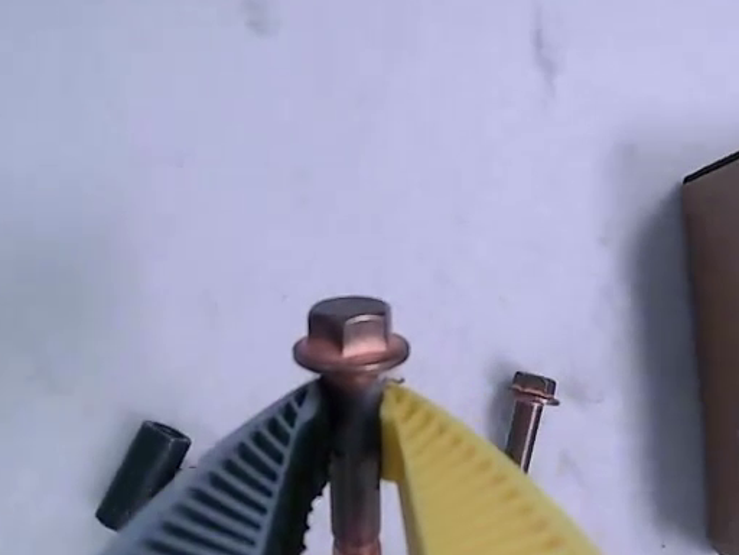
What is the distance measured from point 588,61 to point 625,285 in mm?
82

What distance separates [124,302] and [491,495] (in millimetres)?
154

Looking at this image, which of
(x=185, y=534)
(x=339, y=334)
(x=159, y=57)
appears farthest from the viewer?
(x=159, y=57)

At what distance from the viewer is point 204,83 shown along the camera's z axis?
0.216m

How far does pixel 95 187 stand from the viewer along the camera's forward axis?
21.2cm

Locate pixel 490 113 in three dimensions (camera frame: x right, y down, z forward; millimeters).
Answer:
(43, -58, 231)

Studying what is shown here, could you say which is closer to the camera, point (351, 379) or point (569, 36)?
point (351, 379)

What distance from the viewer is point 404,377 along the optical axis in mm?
227

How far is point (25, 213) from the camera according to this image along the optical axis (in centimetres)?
20.9

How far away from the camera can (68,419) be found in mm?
212

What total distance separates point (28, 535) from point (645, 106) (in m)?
0.257

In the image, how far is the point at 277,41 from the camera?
0.220 metres

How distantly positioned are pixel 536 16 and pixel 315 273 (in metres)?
0.120

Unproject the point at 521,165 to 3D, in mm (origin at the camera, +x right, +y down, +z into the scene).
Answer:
(54, -40, 233)

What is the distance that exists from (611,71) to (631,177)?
0.039 m

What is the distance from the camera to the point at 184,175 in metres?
0.216

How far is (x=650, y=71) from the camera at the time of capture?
24.0cm

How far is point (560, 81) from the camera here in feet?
0.769

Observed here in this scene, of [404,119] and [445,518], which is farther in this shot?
[404,119]

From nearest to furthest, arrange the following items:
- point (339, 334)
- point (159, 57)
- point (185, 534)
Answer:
point (185, 534)
point (339, 334)
point (159, 57)

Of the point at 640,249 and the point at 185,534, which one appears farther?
the point at 640,249

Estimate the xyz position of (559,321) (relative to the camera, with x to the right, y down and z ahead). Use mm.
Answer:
(68, 16, 236)

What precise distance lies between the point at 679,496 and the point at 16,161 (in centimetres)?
25.7
